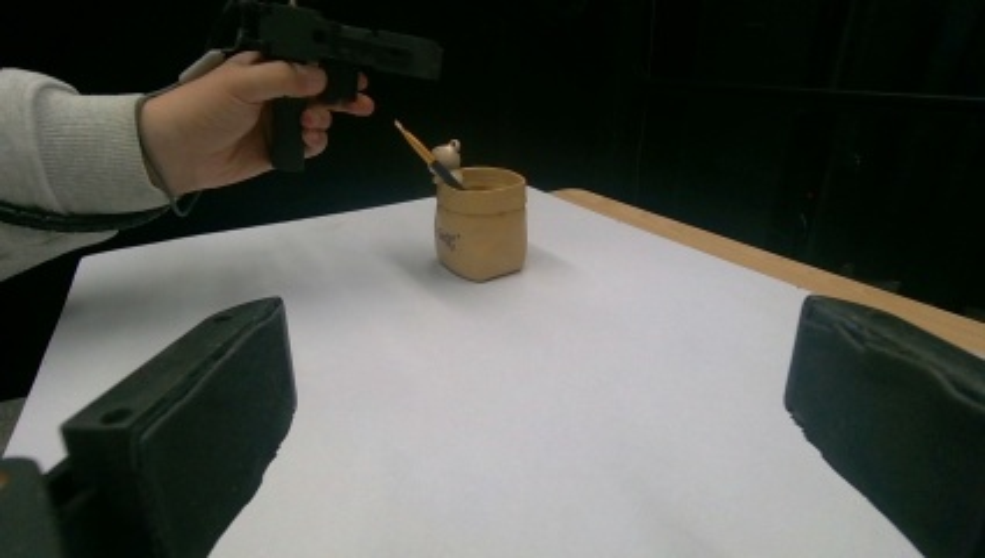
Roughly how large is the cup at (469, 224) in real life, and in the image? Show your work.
Physical size ≈ 7.5 cm
Opposite edges: (435, 224), (526, 224)
Size in the image = 526 - 435 = 91 px
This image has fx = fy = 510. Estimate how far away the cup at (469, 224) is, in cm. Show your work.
Distance = focal length × physical size / size in the image = 510 × 7.5 / 91 = 42.0 cm
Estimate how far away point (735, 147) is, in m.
1.397
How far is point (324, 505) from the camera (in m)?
0.214
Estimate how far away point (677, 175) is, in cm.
149.7
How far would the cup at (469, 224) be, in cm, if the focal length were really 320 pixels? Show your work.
Distance = focal length × physical size / size in the image = 320 × 7.5 / 91 = 26.4 cm
